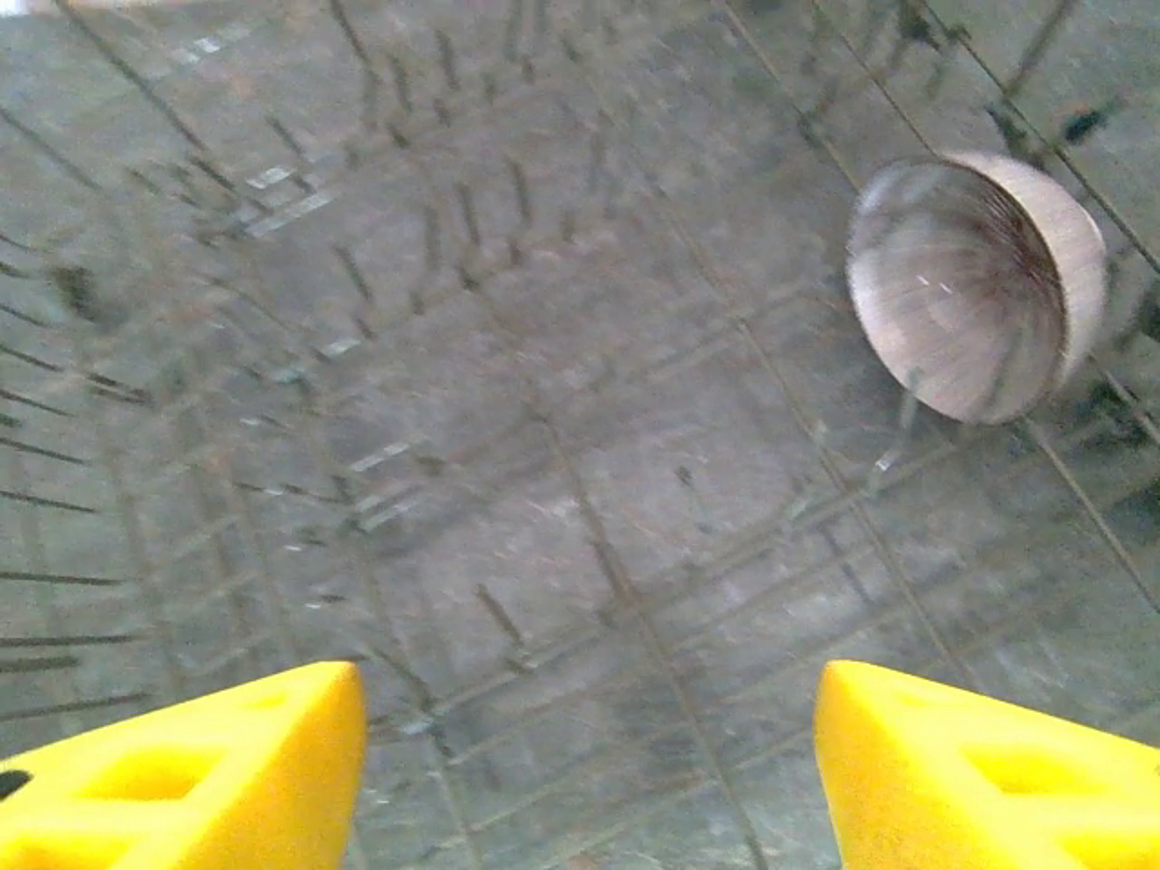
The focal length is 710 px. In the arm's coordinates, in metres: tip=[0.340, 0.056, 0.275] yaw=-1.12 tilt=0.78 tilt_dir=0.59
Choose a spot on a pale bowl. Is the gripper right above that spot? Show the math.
Pale bowl: pixel (979, 281)
Going straight down, the gripper lands at: (662, 669)
Gap right in the image ≈ 0.150 m
Gap up in the image ≈ 0.165 m
Image right, in the arm's axes = (cos(yaw), sin(yaw)) = (cos(-1.12), sin(-1.12)) = (0.436, -0.900)
Image up, in the arm's axes = (-sin(yaw), cos(yaw)) = (0.900, 0.436)
Move = gap right · image right + gap up · image up = 0.150 · (0.436, -0.900) + 0.165 · (0.900, 0.436) = (0.214, -0.063) m
Target = tip + move = (0.340, 0.056) + (0.214, -0.063) = (0.554, -0.007) m
Distance to move = √(0.214² + (-0.063)²) = 0.223 m
Lined up (within 0.02 m)? 0.223 ≥ 0.02, so no
